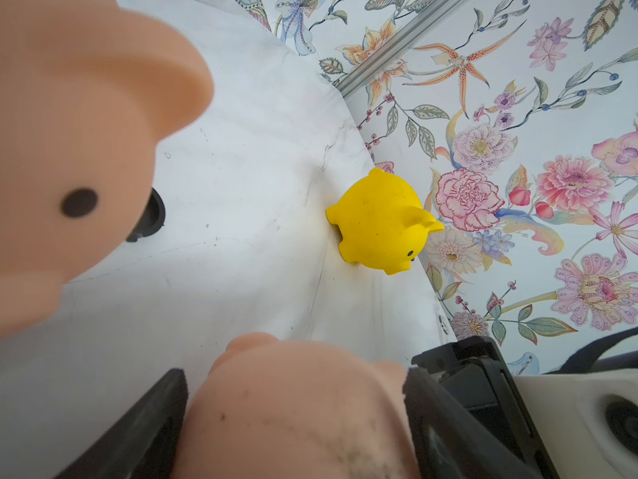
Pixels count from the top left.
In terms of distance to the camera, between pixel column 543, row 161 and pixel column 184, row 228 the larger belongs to pixel column 543, row 161.
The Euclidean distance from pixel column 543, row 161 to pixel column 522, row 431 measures 672 millimeters.
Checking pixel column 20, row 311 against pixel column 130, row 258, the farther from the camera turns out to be pixel column 130, row 258.
